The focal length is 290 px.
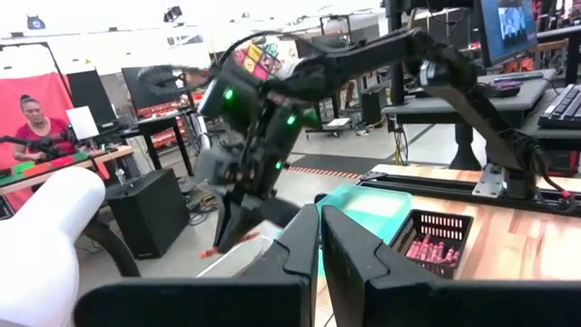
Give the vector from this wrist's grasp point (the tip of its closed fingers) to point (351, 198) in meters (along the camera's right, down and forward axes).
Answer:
(0.141, 0.064, 0.647)

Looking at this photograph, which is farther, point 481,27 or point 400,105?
point 400,105

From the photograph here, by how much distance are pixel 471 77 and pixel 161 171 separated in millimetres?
2666

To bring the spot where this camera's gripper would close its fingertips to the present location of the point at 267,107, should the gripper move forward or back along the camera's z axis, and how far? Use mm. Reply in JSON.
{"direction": "forward", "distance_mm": 254}

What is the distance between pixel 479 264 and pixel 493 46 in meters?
0.675

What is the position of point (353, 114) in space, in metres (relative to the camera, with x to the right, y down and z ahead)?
(1.023, -0.866, 4.974)

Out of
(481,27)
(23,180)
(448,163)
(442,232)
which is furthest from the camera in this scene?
(448,163)

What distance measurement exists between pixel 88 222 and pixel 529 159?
0.736m

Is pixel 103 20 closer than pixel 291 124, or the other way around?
pixel 291 124

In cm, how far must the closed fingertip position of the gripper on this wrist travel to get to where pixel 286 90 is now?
27.1

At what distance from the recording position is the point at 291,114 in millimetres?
371

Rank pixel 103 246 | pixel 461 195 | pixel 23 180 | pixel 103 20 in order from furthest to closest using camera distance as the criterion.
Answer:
1. pixel 103 20
2. pixel 23 180
3. pixel 461 195
4. pixel 103 246

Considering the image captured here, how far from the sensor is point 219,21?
5.536 meters

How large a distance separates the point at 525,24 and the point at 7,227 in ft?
4.853

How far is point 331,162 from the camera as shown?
141.07 inches

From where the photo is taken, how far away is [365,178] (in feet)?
2.869

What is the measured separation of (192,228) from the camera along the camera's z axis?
270.6 cm

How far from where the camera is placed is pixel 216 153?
1.122 feet

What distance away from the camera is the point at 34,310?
238 mm

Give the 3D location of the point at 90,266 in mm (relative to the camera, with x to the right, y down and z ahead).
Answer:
(-1666, 825, 2391)

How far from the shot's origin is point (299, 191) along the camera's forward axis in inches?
119.05

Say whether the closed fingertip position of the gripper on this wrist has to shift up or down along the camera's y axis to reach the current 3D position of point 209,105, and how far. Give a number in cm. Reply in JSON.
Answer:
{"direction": "up", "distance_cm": 8.9}

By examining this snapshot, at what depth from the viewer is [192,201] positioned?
10.871 ft

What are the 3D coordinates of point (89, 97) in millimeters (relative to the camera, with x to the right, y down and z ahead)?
(-2445, -822, 3495)

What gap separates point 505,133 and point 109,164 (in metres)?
3.045

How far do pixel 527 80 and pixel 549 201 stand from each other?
70.6cm
